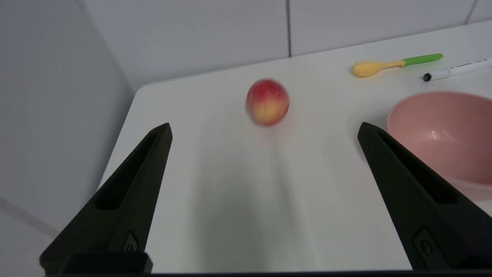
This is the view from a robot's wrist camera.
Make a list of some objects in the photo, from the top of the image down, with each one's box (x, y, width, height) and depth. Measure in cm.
yellow green brush: [353, 53, 91, 24], 47.9 cm
white marker pen: [423, 58, 69, 24], 43.8 cm
red apple: [246, 79, 43, 47], 38.6 cm
pink bowl: [387, 92, 105, 108], 33.1 cm

